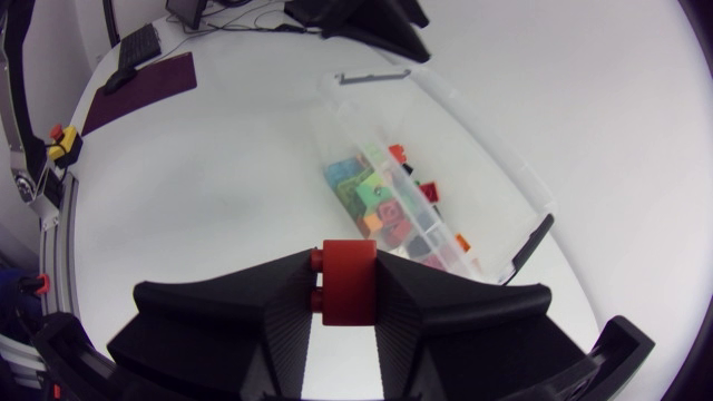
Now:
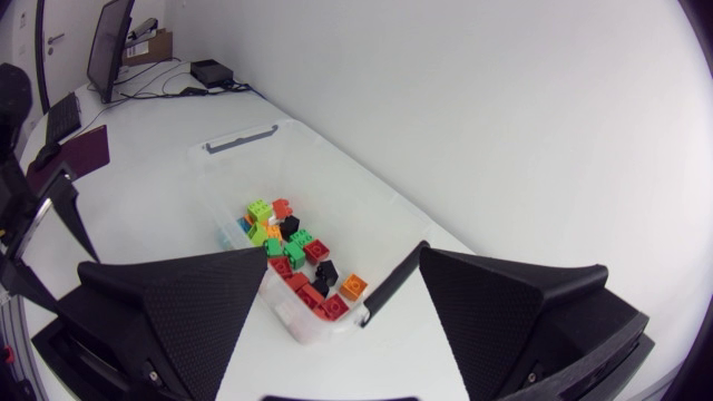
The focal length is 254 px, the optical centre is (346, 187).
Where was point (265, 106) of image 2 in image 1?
[368, 51]
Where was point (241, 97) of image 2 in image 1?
[340, 39]
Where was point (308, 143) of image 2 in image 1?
[440, 93]
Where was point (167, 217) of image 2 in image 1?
[266, 147]
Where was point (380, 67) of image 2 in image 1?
[499, 34]
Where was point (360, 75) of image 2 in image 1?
[477, 38]
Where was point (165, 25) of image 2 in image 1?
out of view
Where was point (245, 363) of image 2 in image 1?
hidden
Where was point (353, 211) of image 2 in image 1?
[478, 170]
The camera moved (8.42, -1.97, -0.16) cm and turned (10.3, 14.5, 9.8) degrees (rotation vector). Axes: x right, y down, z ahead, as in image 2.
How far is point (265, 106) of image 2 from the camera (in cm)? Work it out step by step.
Same point in image 1: (368, 51)
Lens distortion: too large to triangulate
Depth by eye ≈ 79.5 cm
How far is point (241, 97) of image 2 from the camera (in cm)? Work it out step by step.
Same point in image 1: (340, 39)
Lens distortion: too large to triangulate
Depth by eye ≈ 81.2 cm
